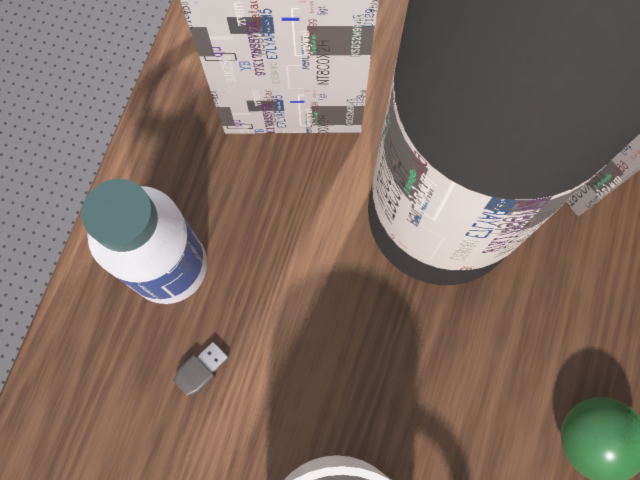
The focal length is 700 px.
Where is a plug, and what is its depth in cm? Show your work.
Location: (199, 370)
Endpoints: (181, 389), (220, 349)
Size in the image = √((220 − 181)² + (389 − 349)²) = 56 px
True size ≈ 3.0 cm
Distance from the camera = focal length × true size / size in the image = 700 × 3.0 / 56 = 37.5 cm
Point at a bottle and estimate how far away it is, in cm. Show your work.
Location: (143, 240)
Endpoints: (110, 273), (176, 207)
Size in the image = √((176 − 110)² + (273 − 207)²) = 93 px
True size ≈ 4.4 cm
Distance from the camera = focal length × true size / size in the image = 700 × 4.4 / 93 = 33.1 cm
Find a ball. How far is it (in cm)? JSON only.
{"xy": [602, 439], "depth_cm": 33.6}
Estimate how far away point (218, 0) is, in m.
0.289
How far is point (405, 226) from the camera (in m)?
0.327
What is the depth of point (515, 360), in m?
0.386
